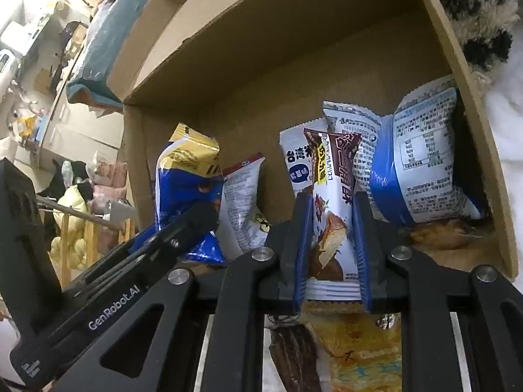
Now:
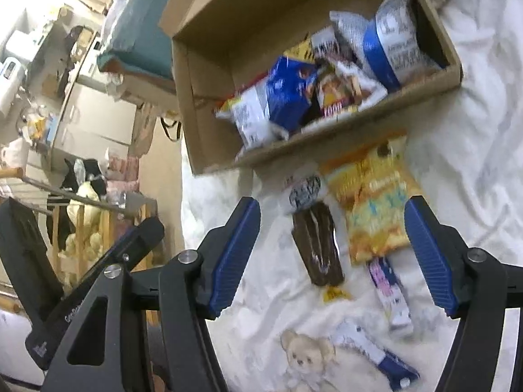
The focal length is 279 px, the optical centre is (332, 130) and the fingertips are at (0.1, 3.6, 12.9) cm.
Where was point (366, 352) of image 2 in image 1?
out of view
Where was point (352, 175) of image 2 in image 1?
[339, 334]
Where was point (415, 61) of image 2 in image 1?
[444, 206]
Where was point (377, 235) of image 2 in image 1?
[363, 390]
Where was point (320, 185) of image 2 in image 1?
[303, 315]
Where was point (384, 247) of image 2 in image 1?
out of view
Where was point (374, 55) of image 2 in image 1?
[385, 193]
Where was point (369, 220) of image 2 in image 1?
[356, 379]
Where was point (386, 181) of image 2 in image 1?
[381, 353]
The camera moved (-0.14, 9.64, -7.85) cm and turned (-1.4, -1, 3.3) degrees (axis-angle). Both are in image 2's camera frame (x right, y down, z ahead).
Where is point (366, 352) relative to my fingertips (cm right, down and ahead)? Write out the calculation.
Match in image 1: out of view, so can't triangulate
Estimated depth ≈ 18.5 cm
Right of the camera ≈ 3.1 cm
Down from the camera ≈ 19.4 cm
From the fingertips = (right, down, depth) - fingertips = (3.1, 19.4, 18.5) - (0.1, 3.6, 12.9) = (3.0, 15.8, 5.6) cm
Between the fingers? no
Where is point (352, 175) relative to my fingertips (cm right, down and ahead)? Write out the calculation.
Match in image 1: (339, 334)
Lens distortion: too large to triangulate
Estimated depth ≈ 23.6 cm
Right of the camera = (x - centre x) × depth / focal length = (352 - 332) × 23.6 / 279 = 1.7 cm
Down from the camera = (y - centre y) × depth / focal length = (175 - 130) × 23.6 / 279 = 3.8 cm
From the fingertips = (right, down, depth) - fingertips = (1.7, 3.8, 23.6) - (0.1, 3.6, 12.9) = (1.6, 0.2, 10.7) cm
Between the fingers? no
